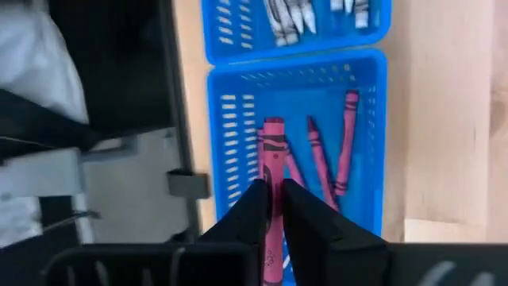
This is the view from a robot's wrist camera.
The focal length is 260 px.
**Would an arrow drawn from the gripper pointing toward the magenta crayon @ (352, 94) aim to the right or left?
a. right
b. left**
a

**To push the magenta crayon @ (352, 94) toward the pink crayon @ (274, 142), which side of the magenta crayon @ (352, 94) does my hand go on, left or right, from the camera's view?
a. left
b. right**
b

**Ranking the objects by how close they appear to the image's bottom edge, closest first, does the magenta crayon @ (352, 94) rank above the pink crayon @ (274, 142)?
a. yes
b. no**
b

